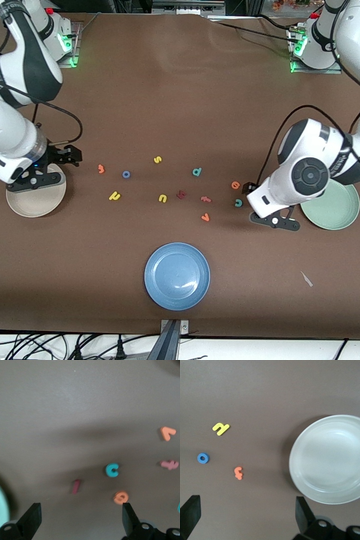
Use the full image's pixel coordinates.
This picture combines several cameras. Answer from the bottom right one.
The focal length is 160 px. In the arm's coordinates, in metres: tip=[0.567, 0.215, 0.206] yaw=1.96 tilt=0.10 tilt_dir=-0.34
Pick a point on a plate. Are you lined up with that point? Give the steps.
Plate: at (336, 459)
Where the gripper would land: (260, 450)
Gap right in the image ≈ 0.170 m
Gap up in the image ≈ -0.019 m
Image right, in the arm's axes = (cos(yaw), sin(yaw)) = (cos(1.96), sin(1.96)) = (-0.379, 0.925)
Image up, in the arm's axes = (-sin(yaw), cos(yaw)) = (-0.925, -0.379)
Move = gap right × image right + gap up × image up = 0.170 × (-0.379, 0.925) + (-0.019) × (-0.925, -0.379) = (-0.047, 0.164) m
New position = tip + move = (0.567, 0.215) + (-0.047, 0.164) = (0.520, 0.379) m
Length of the move = √((-0.047)² + 0.164²) = 0.171 m
Lined up (within 0.02 m)? 0.171 ≥ 0.02, so no
